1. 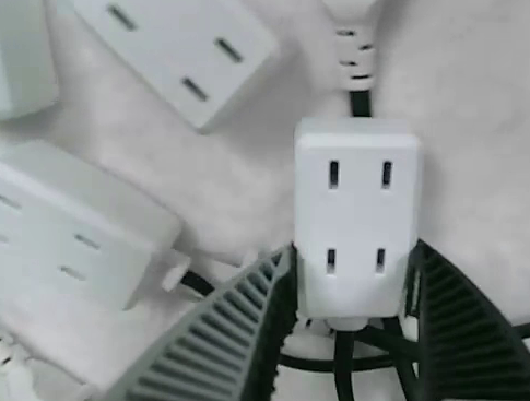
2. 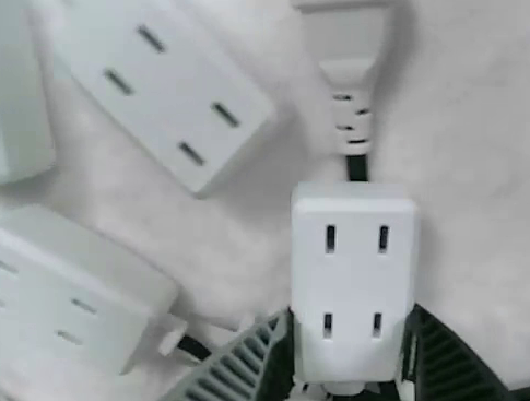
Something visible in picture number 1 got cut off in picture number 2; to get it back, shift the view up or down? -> down
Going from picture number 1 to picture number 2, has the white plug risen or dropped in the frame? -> dropped
